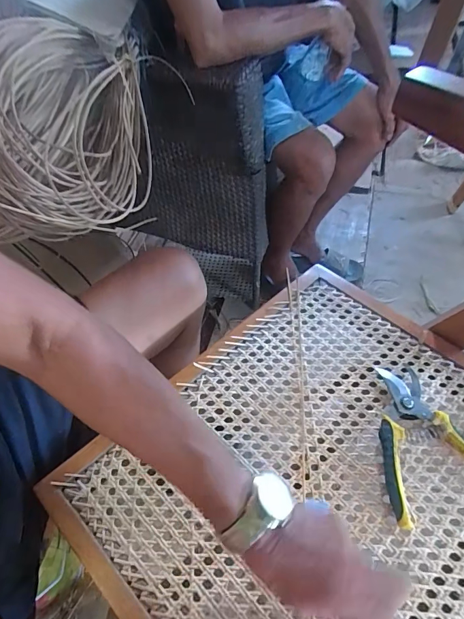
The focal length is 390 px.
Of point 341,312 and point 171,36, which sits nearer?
point 341,312

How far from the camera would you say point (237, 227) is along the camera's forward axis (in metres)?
0.963

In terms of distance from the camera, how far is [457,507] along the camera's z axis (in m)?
0.399

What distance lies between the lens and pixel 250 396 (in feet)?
1.579

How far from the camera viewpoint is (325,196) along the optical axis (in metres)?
1.056

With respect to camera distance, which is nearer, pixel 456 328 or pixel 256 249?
pixel 456 328

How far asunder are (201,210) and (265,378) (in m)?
0.597

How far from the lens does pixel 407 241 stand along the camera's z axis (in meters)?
1.273

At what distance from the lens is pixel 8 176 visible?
47.3 cm

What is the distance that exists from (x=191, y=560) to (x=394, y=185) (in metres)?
1.443

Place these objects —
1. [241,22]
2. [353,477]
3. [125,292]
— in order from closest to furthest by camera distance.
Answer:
[353,477] < [125,292] < [241,22]

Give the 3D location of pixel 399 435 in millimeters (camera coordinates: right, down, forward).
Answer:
(184, 141, 428)

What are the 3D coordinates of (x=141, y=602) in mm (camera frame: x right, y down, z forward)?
(-87, 282, 341)

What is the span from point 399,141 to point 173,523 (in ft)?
5.122

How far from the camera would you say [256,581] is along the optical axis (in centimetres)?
35.4

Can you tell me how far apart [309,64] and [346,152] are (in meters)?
0.248

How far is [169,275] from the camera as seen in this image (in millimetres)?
553

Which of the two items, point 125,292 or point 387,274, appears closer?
point 125,292

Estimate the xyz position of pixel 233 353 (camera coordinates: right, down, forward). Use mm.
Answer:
(0, 62, 520)

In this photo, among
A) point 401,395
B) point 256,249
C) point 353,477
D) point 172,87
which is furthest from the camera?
point 256,249

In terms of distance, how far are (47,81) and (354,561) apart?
2.349 feet

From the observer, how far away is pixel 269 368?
1.661 feet

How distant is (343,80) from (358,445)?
0.723 m
